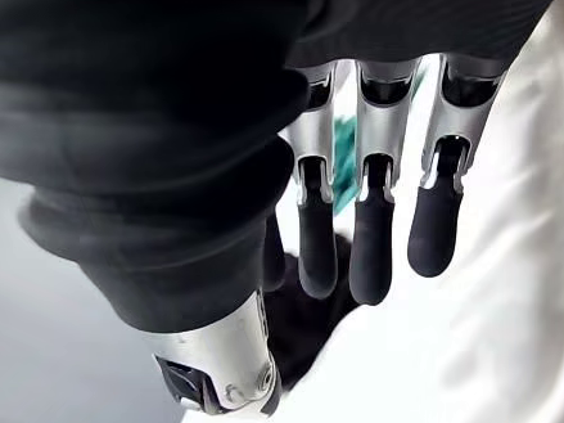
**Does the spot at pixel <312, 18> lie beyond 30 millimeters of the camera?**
yes

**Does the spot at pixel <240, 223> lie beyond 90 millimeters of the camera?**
no

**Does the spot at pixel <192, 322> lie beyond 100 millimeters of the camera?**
no

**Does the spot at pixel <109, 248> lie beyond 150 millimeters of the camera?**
no

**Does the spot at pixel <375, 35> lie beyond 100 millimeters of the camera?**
no

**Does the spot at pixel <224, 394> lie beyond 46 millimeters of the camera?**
yes

